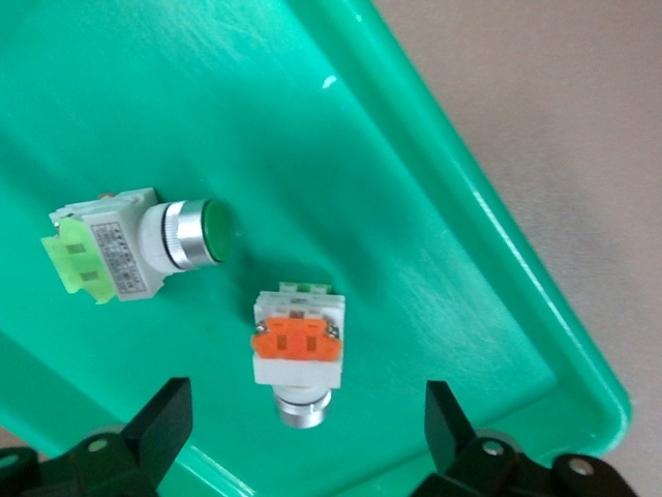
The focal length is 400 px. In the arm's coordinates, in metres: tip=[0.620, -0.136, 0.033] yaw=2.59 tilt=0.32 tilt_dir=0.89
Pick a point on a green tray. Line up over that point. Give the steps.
Green tray: at (288, 111)
Where the gripper would land: (310, 390)
Error right in the image ≈ -0.007 m
Error up in the image ≈ 0.112 m
Image right, in the arm's axes = (cos(yaw), sin(yaw)) = (cos(2.59), sin(2.59)) = (-0.852, 0.524)
Image up, in the arm's axes = (-sin(yaw), cos(yaw)) = (-0.524, -0.852)
Move = error right * image right + error up * image up = -0.007 * (-0.852, 0.524) + 0.112 * (-0.524, -0.852) = (-0.053, -0.099) m
Target = tip + move = (0.620, -0.136) + (-0.053, -0.099) = (0.567, -0.235) m
Distance to move = sqrt((-0.053)^2 + (-0.099)^2) = 0.112 m
Lined up to begin with (within 0.02 m)? 0.112 >= 0.02, so no
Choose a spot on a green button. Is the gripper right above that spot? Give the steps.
Green button: at (217, 233)
Where the gripper would land: (310, 390)
Error right in the image ≈ -0.035 m
Error up in the image ≈ 0.068 m
Image right, in the arm's axes = (cos(yaw), sin(yaw)) = (cos(2.59), sin(2.59)) = (-0.852, 0.524)
Image up, in the arm's axes = (-sin(yaw), cos(yaw)) = (-0.524, -0.852)
Move = error right * image right + error up * image up = -0.035 * (-0.852, 0.524) + 0.068 * (-0.524, -0.852) = (-0.006, -0.076) m
Target = tip + move = (0.620, -0.136) + (-0.006, -0.076) = (0.614, -0.212) m
Distance to move = sqrt((-0.006)^2 + (-0.076)^2) = 0.076 m
Lined up (within 0.02 m)? 0.076 >= 0.02, so no
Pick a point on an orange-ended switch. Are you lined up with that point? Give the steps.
Orange-ended switch: at (297, 339)
Where the gripper would land: (310, 390)
Error right in the image ≈ -0.004 m
Error up in the image ≈ 0.028 m
Image right, in the arm's axes = (cos(yaw), sin(yaw)) = (cos(2.59), sin(2.59)) = (-0.852, 0.524)
Image up, in the arm's axes = (-sin(yaw), cos(yaw)) = (-0.524, -0.852)
Move = error right * image right + error up * image up = -0.004 * (-0.852, 0.524) + 0.028 * (-0.524, -0.852) = (-0.011, -0.026) m
Target = tip + move = (0.620, -0.136) + (-0.011, -0.026) = (0.609, -0.162) m
Distance to move = sqrt((-0.011)^2 + (-0.026)^2) = 0.028 m
Lined up (within 0.02 m)? 0.028 >= 0.02, so no
